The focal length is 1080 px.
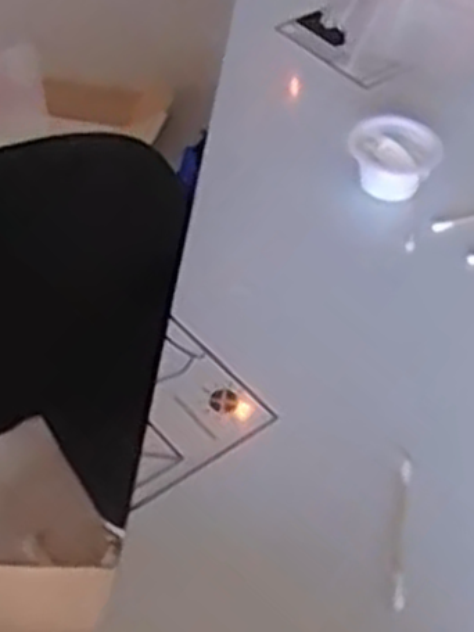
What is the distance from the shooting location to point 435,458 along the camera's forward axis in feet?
1.617

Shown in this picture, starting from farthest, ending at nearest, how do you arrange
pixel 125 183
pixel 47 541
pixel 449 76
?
pixel 47 541 > pixel 449 76 > pixel 125 183

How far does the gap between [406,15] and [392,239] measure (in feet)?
0.748

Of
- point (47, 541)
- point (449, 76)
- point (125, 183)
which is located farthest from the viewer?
point (47, 541)

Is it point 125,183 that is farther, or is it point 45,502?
point 45,502

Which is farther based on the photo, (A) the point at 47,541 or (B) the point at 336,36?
(A) the point at 47,541

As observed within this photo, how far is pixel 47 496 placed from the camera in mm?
957

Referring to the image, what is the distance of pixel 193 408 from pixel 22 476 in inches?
19.29

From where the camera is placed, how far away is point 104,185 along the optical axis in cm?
61.9

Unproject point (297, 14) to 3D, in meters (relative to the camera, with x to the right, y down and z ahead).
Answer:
(0.043, -0.215, 0.757)

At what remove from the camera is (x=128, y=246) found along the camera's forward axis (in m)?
0.626

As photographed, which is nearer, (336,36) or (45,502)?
(336,36)

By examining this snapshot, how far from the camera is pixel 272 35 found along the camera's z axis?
74.1 centimetres

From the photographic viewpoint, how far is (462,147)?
0.650m

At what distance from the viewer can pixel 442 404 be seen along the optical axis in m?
0.521

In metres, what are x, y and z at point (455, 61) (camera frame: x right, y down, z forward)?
(0.147, -0.172, 0.713)

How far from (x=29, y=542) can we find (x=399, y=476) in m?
0.553

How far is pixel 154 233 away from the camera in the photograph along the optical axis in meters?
0.620

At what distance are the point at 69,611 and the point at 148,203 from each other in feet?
1.074

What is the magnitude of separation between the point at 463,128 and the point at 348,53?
0.339 ft

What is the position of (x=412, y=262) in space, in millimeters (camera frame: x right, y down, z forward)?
(97, -30, 588)

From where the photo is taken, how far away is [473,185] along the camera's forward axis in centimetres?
62.2

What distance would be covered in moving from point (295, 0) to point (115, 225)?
0.251 meters
